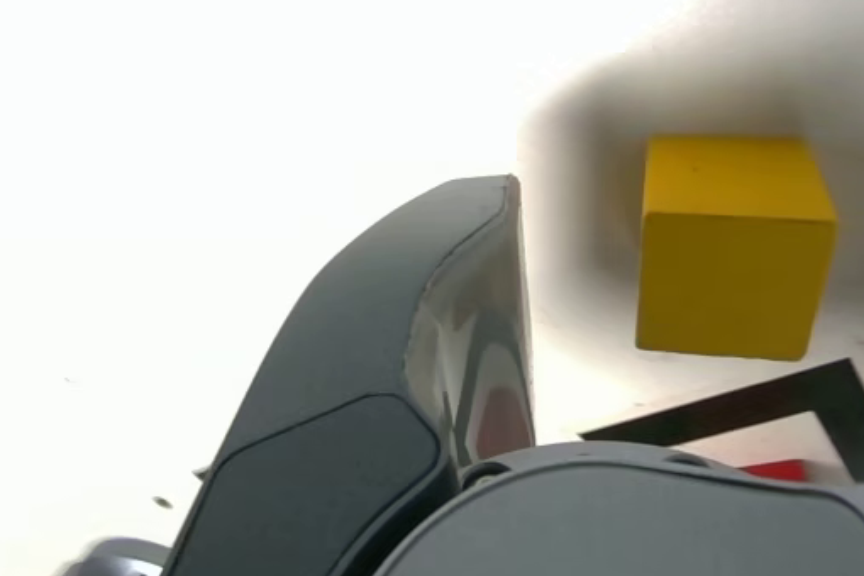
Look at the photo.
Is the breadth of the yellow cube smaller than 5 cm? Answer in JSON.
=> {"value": true}
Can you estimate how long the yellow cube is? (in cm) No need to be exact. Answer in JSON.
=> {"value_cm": 5}
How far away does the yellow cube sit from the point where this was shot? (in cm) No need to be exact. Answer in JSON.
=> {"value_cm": 14}
